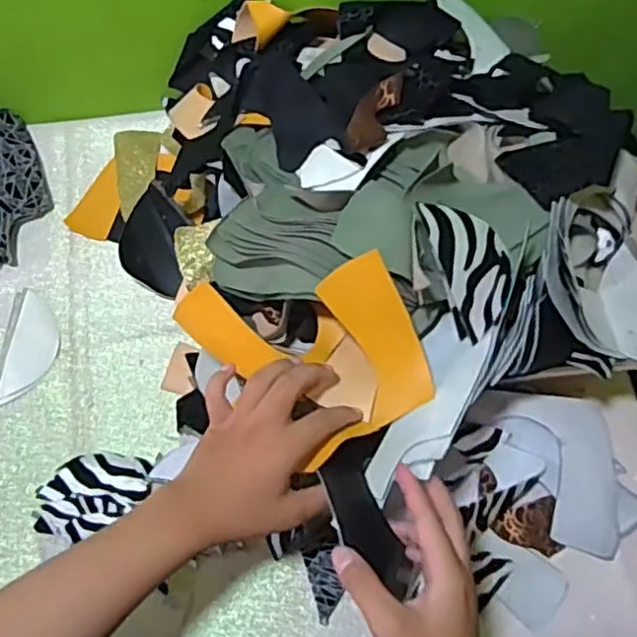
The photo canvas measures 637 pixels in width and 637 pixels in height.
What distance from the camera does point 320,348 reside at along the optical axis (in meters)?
0.555

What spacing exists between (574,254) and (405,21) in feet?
0.902

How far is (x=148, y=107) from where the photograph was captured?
0.732m

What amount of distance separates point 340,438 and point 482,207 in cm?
20.6

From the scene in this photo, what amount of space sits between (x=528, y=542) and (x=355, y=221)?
322mm

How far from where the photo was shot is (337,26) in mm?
639

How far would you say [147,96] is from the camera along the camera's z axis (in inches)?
28.32

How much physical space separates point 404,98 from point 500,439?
30.7 cm

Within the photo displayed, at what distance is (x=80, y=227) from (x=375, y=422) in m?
0.381

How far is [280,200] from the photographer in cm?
55.6

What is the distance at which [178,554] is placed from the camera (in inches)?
17.01

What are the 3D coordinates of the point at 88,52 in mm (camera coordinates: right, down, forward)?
(-242, -279, 657)

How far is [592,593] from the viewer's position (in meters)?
0.620

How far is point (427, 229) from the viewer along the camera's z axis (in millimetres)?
520

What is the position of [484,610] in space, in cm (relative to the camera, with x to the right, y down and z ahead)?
(12.6, 23.4, 60.1)

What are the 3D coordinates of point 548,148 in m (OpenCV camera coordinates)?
(0.169, -0.133, 0.549)

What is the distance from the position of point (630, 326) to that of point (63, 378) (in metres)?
0.494

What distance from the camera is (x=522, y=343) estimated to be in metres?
0.528
